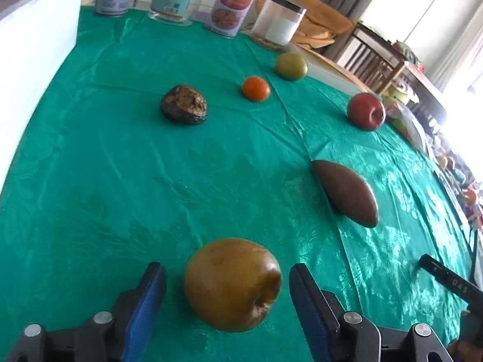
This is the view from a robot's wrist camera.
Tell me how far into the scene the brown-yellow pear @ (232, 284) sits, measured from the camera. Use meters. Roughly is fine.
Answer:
approximately 0.10 m
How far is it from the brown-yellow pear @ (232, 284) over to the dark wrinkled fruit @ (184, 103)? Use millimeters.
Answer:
approximately 158 mm
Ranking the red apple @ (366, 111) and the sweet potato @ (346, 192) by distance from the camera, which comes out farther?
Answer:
the red apple
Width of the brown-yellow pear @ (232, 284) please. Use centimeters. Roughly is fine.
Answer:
approximately 5 cm
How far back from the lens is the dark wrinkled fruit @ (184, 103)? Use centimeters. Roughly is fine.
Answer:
approximately 20 cm
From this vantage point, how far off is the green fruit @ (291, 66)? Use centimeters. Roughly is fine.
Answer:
approximately 35 cm
